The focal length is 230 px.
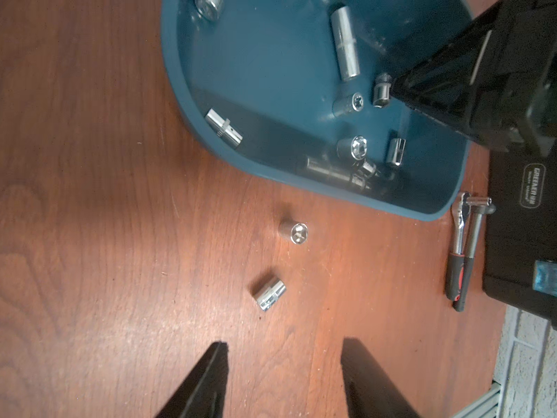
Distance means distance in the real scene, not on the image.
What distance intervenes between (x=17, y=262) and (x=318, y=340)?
0.759 feet

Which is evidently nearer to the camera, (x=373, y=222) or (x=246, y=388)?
(x=246, y=388)

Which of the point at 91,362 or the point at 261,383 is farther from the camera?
the point at 261,383

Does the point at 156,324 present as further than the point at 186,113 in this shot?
Yes

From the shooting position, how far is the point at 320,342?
9.34 inches

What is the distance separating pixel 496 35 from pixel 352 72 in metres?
0.095

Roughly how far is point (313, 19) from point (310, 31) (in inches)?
0.42

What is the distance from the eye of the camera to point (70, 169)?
0.136 meters

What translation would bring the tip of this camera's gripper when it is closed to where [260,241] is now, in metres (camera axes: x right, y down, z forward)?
(-0.019, -0.026, 0.100)

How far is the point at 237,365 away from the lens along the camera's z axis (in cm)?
19.6

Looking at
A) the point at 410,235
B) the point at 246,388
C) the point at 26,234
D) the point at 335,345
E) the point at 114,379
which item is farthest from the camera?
the point at 410,235

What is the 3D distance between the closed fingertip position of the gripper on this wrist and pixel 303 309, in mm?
135

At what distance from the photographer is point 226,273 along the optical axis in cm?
18.4

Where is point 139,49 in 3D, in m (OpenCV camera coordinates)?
(-0.083, -0.089, 0.145)

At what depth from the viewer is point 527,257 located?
34.0 cm

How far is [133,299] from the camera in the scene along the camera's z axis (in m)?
0.157

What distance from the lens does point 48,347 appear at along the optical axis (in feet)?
0.458

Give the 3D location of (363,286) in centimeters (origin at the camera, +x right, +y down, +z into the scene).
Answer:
(9.6, 8.2, 25.9)

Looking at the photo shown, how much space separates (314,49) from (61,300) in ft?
0.792

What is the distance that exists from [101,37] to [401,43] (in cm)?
24.2

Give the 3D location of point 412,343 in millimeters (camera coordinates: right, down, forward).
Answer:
(190, 178, 319)

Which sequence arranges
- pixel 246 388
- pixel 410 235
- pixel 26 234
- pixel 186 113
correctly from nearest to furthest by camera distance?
pixel 186 113 < pixel 26 234 < pixel 246 388 < pixel 410 235

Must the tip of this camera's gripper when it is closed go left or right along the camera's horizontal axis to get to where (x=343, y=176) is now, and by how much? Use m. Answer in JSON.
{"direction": "right", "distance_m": 0.054}

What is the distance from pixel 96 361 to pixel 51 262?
0.065 m

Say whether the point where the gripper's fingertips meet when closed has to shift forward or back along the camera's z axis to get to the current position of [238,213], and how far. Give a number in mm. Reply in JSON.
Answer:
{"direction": "forward", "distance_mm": 89}

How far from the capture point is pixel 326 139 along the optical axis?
0.212 metres

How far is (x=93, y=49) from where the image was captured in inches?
5.34
